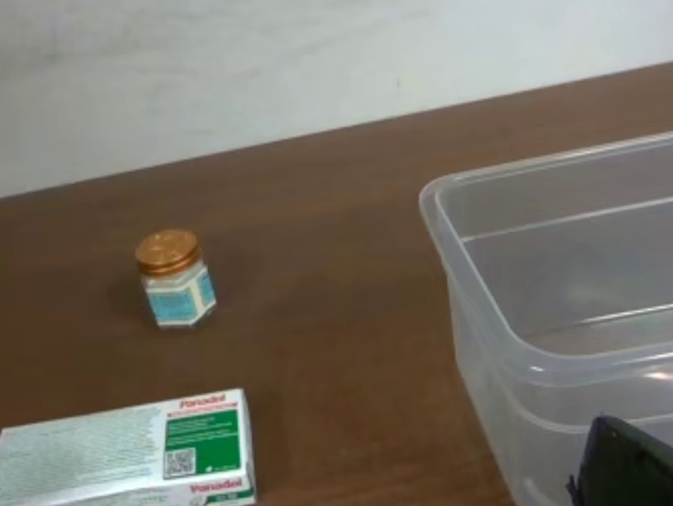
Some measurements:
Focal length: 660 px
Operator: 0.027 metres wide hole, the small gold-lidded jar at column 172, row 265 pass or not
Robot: no
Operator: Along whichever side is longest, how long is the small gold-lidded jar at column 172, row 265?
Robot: 0.060 metres
